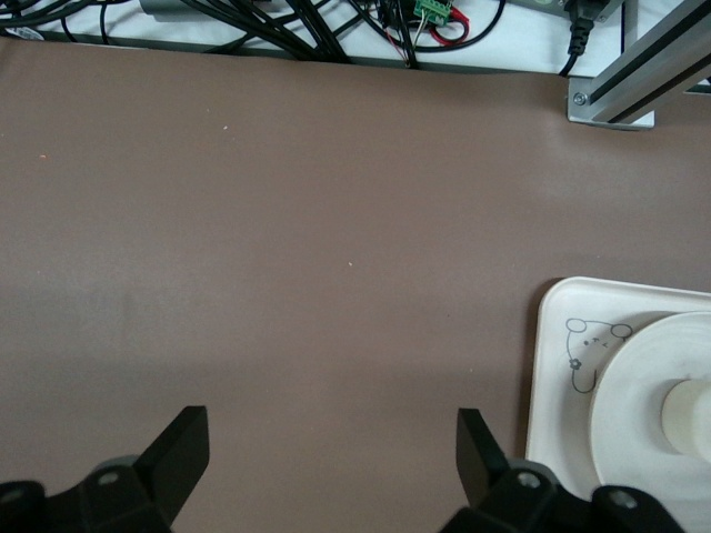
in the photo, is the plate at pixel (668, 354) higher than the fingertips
Yes.

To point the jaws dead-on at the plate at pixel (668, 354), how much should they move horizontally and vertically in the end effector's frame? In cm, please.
Right 28 cm; down 3 cm.

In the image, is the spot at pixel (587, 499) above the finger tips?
No.

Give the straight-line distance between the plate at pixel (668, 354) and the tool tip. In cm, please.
35 cm.

